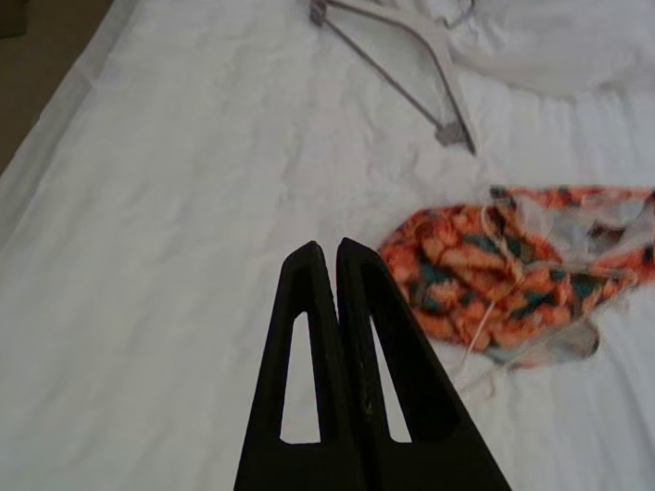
The depth of the shirt at 499,281 is 85.6 cm.
The depth of the spot at pixel 94,2 is 188.5 cm.
The depth of the spot at pixel 218,377 is 68.7 cm.
